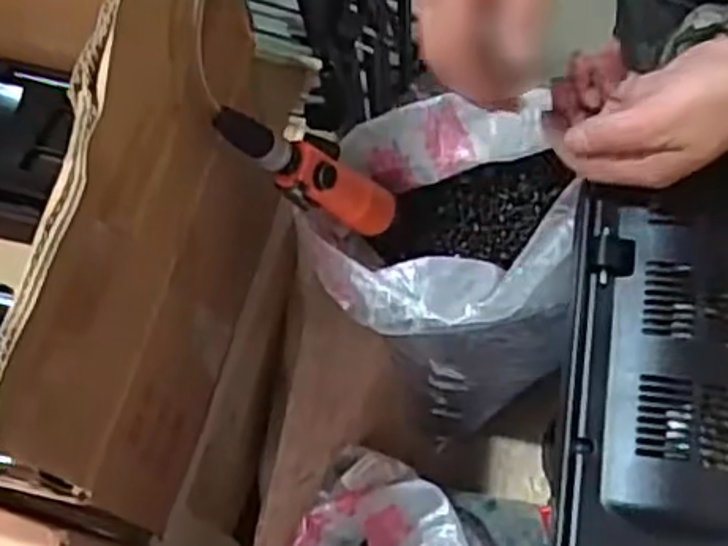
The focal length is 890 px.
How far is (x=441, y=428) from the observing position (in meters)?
0.866

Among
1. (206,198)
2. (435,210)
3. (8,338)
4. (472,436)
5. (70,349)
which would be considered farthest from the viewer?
(472,436)

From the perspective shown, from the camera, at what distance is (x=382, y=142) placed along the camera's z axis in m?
0.733

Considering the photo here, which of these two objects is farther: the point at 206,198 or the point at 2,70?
the point at 2,70

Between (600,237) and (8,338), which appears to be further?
(600,237)

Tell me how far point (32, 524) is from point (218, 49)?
0.333 m

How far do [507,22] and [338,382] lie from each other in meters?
0.462

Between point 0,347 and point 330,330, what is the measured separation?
0.522 meters

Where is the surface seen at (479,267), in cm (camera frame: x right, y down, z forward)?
(8.6, -0.4, 67.1)

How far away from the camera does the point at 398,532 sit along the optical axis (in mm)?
691

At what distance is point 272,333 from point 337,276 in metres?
0.462

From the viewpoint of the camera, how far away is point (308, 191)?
2.138ft

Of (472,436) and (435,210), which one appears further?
(472,436)

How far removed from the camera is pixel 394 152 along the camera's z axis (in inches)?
29.03

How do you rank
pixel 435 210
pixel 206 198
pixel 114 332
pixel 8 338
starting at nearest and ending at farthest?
1. pixel 8 338
2. pixel 114 332
3. pixel 206 198
4. pixel 435 210

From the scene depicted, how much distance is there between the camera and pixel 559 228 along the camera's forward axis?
0.647m

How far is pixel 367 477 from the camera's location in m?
0.753

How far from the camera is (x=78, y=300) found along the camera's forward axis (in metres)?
0.479

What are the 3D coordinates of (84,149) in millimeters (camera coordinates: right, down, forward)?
(-139, -62, 437)

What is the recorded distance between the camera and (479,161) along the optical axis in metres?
0.740

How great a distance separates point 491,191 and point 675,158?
27.1cm

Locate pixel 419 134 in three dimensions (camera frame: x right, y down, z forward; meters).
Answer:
(0.045, -0.114, 0.734)

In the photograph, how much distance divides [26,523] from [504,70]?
1.326 feet
